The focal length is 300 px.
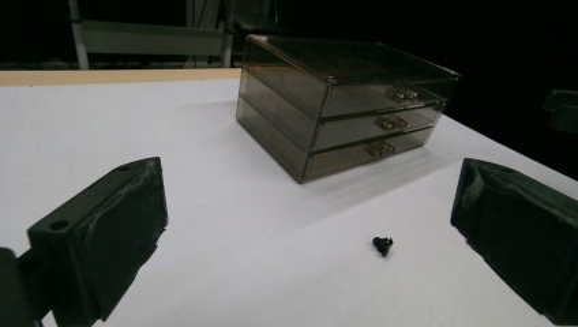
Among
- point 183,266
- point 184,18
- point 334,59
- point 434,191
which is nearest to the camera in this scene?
point 183,266

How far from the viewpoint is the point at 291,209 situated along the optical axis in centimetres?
25.6

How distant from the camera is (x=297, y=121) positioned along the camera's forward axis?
271 mm

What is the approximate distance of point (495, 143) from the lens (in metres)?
0.50

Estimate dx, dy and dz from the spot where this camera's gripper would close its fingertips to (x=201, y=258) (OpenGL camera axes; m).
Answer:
(-0.069, -0.057, -0.085)

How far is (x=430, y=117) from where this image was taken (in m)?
0.38

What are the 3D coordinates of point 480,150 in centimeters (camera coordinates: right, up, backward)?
(30.4, 2.0, -46.2)

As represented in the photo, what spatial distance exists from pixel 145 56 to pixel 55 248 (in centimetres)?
215.0

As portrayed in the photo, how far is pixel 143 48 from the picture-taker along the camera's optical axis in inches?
62.72

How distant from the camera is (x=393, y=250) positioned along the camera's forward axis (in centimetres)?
24.3

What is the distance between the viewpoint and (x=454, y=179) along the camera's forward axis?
366mm

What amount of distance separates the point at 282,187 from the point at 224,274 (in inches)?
4.20

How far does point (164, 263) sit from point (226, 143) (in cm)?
15.7

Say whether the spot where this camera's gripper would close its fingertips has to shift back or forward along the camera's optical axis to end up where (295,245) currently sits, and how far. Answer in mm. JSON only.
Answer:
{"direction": "forward", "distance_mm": 112}

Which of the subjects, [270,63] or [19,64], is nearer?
[270,63]

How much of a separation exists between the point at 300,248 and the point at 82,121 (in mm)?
252

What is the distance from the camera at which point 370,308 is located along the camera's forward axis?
19.4cm

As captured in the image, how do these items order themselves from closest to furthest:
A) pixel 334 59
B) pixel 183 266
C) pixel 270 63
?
1. pixel 183 266
2. pixel 270 63
3. pixel 334 59

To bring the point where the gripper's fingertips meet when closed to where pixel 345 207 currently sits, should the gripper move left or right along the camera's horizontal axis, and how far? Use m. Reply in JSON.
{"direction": "right", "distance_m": 0.043}

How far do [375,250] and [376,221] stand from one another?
0.114 feet

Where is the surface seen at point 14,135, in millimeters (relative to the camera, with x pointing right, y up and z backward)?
(-237, 24, -254)

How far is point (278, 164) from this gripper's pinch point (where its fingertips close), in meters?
0.20

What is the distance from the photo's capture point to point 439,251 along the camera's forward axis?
254 mm

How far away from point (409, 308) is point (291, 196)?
12.6 centimetres

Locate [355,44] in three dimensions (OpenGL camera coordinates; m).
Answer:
(0.093, 0.164, -0.407)

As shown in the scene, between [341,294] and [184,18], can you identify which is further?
[184,18]

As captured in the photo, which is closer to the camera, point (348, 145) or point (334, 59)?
point (348, 145)
